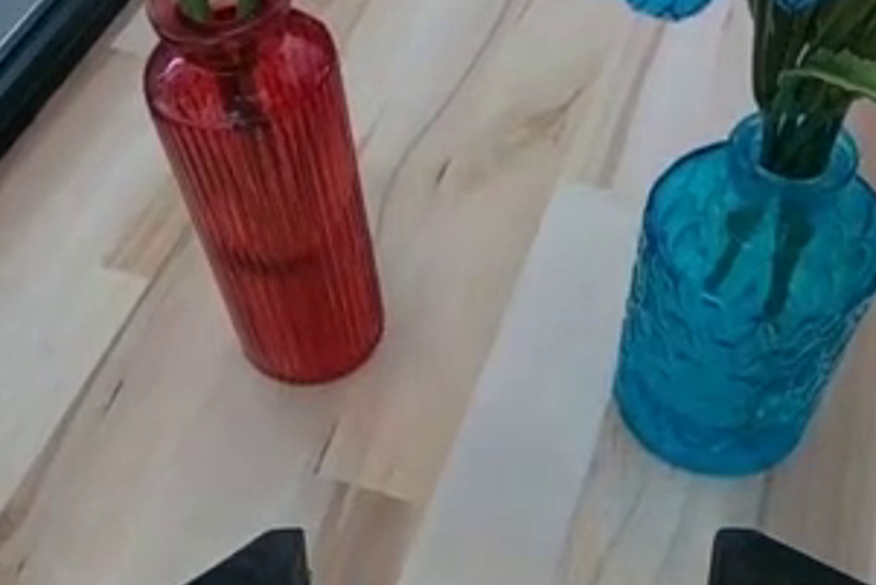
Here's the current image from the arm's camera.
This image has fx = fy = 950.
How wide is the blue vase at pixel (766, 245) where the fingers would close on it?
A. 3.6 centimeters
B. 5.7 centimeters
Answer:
B. 5.7 centimeters
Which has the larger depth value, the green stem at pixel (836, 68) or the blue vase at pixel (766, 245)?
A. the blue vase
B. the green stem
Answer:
A. the blue vase
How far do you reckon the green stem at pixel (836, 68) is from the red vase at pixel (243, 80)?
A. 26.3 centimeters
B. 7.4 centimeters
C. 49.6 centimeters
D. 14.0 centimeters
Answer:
D. 14.0 centimeters
